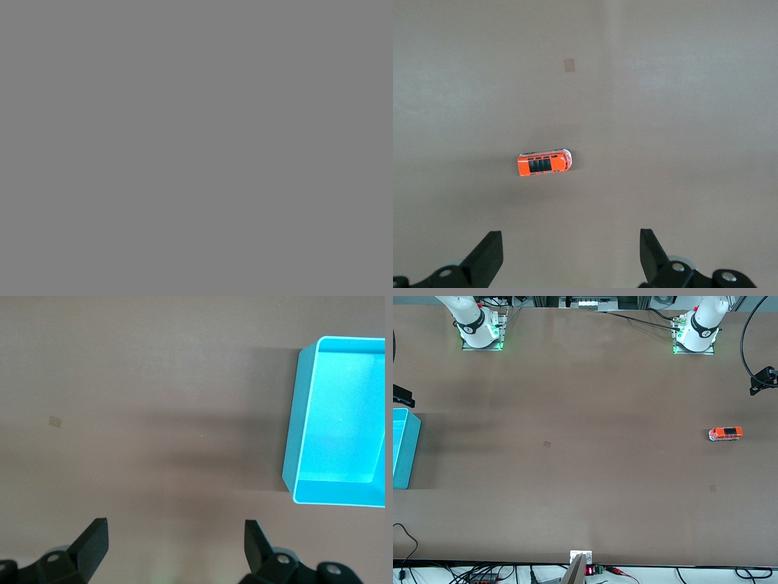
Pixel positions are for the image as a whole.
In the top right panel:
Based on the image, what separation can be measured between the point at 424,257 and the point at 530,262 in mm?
288

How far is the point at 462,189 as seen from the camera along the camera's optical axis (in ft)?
1.949

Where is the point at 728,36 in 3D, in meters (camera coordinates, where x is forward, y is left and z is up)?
(0.530, -0.323, 0.252)

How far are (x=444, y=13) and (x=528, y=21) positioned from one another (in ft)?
0.621

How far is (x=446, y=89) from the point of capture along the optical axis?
549mm

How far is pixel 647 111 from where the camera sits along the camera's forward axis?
56.0 centimetres

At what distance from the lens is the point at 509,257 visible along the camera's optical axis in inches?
24.74

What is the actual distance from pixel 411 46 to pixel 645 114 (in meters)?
0.566

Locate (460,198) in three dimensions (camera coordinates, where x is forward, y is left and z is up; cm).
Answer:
(59.8, 32.7, -13.5)

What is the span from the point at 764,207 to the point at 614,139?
0.437 metres

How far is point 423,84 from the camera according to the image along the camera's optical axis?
0.547 metres

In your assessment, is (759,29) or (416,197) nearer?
(759,29)

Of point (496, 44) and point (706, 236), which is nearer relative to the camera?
point (496, 44)

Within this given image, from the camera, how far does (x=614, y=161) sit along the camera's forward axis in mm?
582

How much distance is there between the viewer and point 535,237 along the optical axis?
619mm

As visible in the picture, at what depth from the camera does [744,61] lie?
0.540 meters

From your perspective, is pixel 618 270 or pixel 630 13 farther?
pixel 618 270
